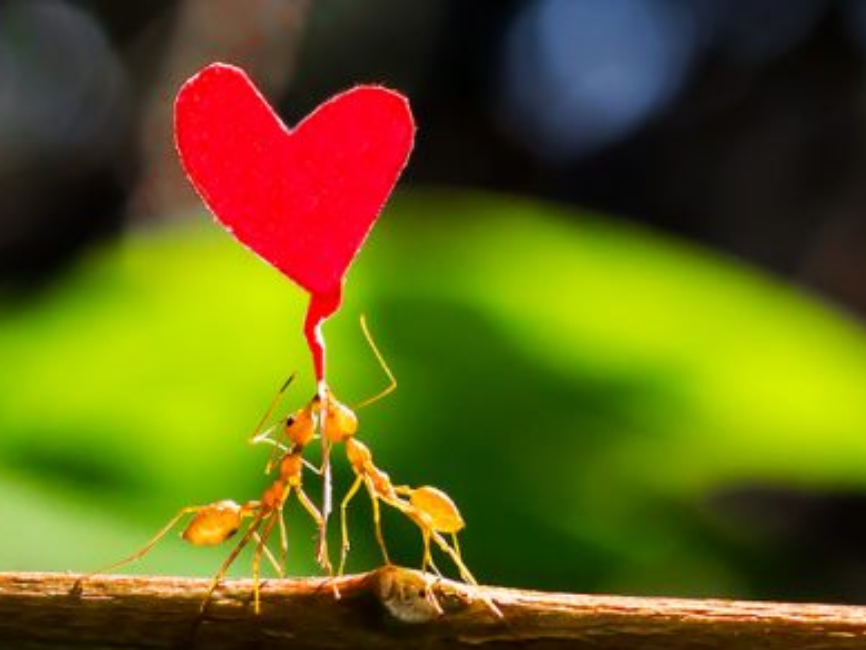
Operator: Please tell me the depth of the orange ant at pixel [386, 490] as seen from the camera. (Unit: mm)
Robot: 139
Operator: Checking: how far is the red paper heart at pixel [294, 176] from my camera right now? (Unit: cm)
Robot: 12.6
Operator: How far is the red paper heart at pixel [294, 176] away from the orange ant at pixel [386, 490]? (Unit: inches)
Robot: 0.8
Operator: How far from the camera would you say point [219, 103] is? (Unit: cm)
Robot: 12.4
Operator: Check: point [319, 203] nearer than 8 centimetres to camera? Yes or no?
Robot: no
